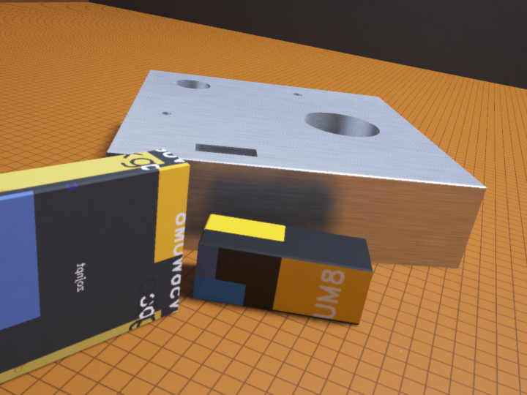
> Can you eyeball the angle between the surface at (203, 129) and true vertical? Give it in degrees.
~90°
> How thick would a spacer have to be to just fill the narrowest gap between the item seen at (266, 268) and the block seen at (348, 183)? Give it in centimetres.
~1.4 centimeters
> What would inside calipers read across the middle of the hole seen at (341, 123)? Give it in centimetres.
~5.2 centimeters
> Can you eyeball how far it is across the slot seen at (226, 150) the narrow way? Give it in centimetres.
~1.1 centimeters
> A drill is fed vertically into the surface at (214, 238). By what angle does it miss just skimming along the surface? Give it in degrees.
~90°
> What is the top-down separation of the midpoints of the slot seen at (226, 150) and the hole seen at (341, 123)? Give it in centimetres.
~10.8 centimeters
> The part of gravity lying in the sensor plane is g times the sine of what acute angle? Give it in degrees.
~66°
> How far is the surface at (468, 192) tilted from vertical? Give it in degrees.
~0°
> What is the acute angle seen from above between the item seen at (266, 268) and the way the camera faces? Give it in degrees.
~89°
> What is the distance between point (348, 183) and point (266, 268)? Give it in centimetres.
~6.8 centimeters
